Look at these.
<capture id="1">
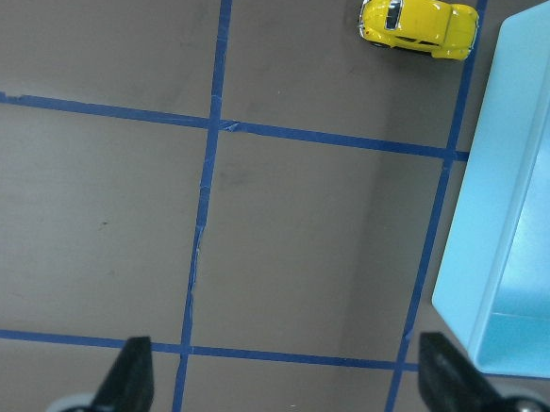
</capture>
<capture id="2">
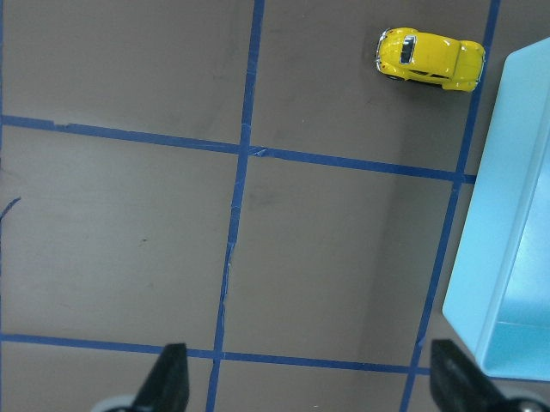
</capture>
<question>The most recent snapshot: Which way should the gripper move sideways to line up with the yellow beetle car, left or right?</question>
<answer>right</answer>
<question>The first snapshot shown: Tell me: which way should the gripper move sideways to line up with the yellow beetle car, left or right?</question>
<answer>right</answer>
